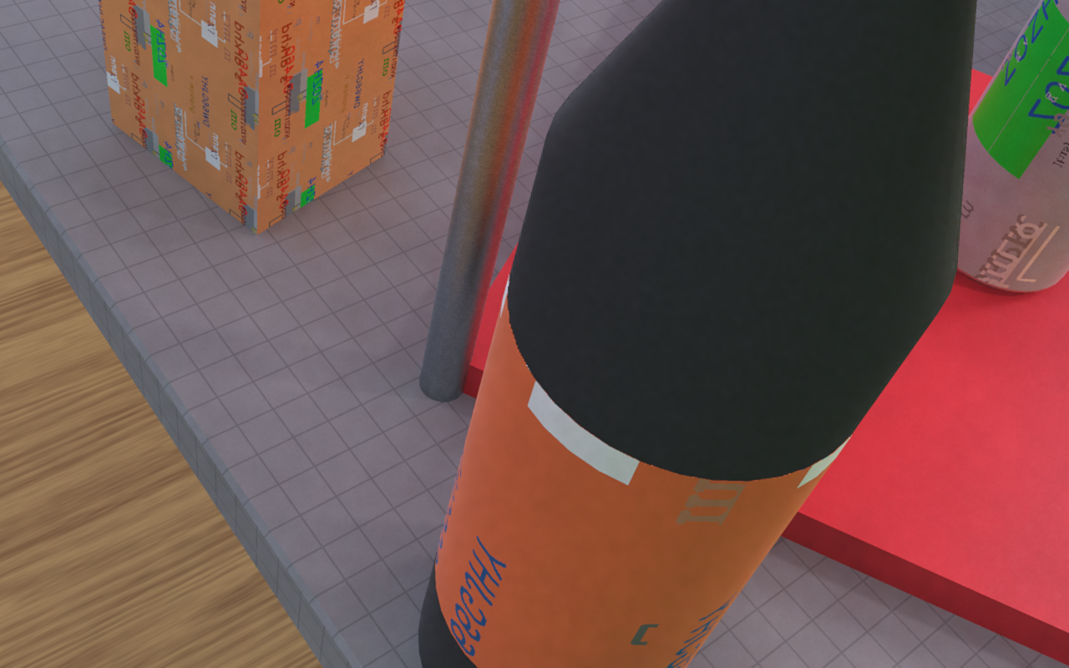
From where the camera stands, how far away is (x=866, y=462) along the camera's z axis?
0.389 m

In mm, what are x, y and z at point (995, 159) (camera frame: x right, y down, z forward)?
(173, -65, 425)

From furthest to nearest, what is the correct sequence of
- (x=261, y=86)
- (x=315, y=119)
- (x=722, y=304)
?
(x=315, y=119), (x=261, y=86), (x=722, y=304)

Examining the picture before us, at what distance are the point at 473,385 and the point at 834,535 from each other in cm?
13.0

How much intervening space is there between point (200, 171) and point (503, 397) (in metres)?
0.239

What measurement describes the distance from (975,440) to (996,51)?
29.3cm

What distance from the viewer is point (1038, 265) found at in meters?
0.444

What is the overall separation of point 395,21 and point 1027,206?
244 mm

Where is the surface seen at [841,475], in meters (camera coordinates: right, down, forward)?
(0.104, 0.048, 0.383)

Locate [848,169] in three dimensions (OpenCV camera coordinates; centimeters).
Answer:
(4.5, -2.4, 16.4)

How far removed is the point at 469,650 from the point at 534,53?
151mm

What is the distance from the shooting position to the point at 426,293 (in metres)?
0.420

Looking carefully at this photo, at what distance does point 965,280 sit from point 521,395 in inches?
11.89

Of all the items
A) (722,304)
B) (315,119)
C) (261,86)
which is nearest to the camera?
(722,304)

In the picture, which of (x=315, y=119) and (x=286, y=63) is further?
(x=315, y=119)

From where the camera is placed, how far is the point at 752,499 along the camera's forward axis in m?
0.212

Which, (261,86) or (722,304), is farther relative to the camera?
(261,86)

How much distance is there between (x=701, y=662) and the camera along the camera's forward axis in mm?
347

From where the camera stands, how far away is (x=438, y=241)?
43.9 centimetres

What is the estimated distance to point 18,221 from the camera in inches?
52.64

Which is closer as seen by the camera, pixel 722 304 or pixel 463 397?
pixel 722 304

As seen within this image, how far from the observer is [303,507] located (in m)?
0.354

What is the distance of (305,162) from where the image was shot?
418mm
